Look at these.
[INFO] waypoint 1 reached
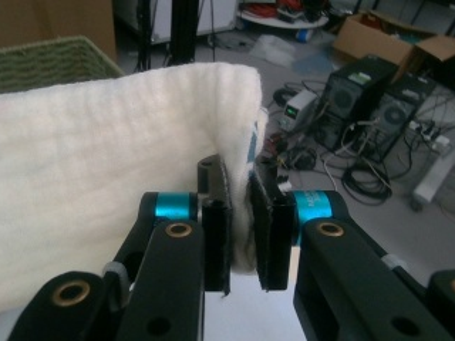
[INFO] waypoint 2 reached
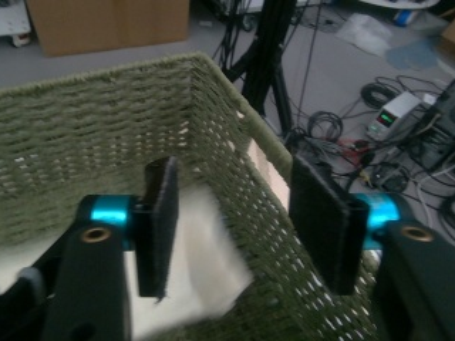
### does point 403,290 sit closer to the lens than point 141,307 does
Yep

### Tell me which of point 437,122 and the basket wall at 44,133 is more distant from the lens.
Point 437,122

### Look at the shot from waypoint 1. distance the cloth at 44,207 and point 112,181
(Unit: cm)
3 centimetres

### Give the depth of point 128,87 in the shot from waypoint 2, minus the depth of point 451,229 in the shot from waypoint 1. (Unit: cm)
-106 centimetres

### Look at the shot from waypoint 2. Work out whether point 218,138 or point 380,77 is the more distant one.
Point 380,77

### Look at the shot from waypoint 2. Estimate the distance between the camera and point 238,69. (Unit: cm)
118 centimetres

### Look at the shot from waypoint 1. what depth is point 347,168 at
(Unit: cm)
150 centimetres

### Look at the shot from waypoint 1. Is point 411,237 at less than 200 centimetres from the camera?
Yep

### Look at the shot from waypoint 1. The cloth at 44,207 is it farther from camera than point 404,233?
Nope

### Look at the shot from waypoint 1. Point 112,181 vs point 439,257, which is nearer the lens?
Point 112,181

